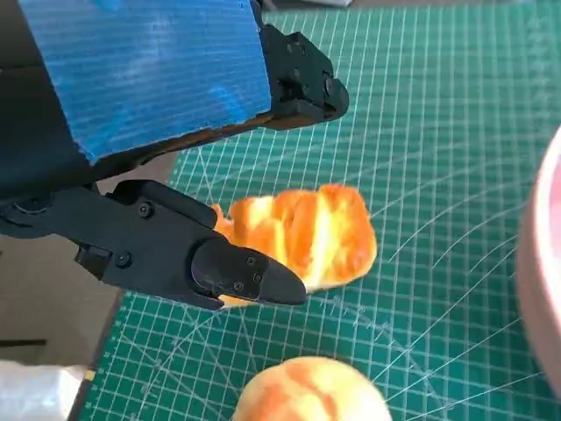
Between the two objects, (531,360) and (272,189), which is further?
(272,189)

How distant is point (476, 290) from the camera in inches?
7.72

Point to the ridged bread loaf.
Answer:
[302,236]

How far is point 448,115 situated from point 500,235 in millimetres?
96

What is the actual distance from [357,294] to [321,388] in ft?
0.232

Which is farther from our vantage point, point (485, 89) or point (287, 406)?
point (485, 89)

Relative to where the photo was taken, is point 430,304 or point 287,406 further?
point 430,304

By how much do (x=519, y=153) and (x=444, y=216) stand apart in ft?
0.227

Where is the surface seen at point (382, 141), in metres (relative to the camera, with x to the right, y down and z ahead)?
(0.076, -0.052, 0.252)

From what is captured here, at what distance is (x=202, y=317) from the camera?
0.723ft

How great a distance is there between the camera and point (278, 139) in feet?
0.887

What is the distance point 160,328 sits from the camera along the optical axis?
22.3 cm

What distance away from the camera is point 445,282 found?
7.93 inches

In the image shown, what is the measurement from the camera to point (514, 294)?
191 mm

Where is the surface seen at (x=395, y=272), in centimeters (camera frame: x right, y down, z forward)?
(7.1, 3.7, 21.0)

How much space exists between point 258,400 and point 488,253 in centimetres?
15.6

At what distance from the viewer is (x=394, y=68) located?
0.916 feet

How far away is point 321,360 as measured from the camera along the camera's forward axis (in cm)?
16.8
